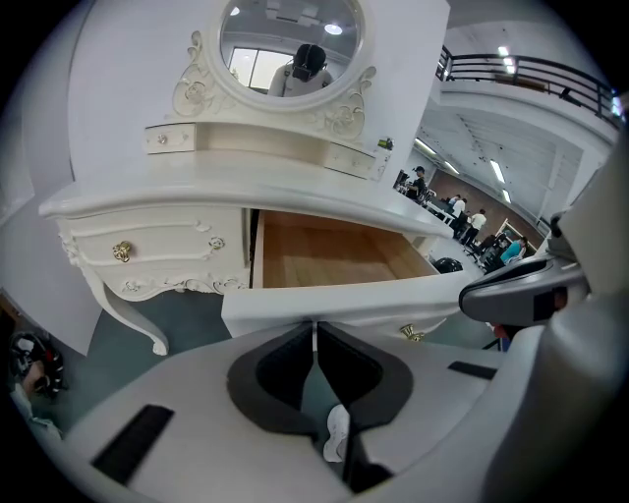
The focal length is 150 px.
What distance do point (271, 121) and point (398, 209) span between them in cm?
46.0

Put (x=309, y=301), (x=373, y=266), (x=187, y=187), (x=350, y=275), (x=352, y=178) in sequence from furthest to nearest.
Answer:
(x=352, y=178) → (x=373, y=266) → (x=350, y=275) → (x=187, y=187) → (x=309, y=301)

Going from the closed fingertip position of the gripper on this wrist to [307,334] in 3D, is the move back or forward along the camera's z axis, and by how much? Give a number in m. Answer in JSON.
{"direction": "back", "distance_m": 0.019}

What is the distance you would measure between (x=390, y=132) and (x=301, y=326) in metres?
0.74

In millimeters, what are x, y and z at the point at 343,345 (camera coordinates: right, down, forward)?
(16, 52, 74)

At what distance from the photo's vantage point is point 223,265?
22.7 cm

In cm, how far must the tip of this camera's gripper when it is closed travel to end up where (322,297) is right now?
1.9

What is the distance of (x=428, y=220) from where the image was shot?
0.27 m

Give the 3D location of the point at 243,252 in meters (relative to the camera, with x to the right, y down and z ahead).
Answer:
(-0.114, 0.001, 0.225)

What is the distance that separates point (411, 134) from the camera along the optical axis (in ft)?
1.66

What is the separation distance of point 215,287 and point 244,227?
14.6 centimetres

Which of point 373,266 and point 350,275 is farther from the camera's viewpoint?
point 373,266

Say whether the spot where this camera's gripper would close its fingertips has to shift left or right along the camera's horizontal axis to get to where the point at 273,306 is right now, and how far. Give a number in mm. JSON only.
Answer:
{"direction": "left", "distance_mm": 38}

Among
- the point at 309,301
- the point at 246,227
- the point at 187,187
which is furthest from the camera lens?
the point at 246,227

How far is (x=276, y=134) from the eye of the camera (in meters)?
0.40

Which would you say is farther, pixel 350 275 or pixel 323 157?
pixel 323 157

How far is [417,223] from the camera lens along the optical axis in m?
0.23

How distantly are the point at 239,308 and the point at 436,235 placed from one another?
0.40 metres

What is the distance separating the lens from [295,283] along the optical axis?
234 mm

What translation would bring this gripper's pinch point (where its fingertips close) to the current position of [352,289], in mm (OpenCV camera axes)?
(23, -22, 10)

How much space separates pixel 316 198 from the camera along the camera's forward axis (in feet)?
0.59

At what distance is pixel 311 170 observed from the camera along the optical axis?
1.045 feet

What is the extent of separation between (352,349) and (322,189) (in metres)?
0.20

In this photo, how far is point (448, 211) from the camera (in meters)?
3.76

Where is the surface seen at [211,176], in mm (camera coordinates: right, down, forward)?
(-133, -99, 158)

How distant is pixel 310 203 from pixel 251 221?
0.09 m

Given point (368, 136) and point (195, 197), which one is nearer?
point (195, 197)
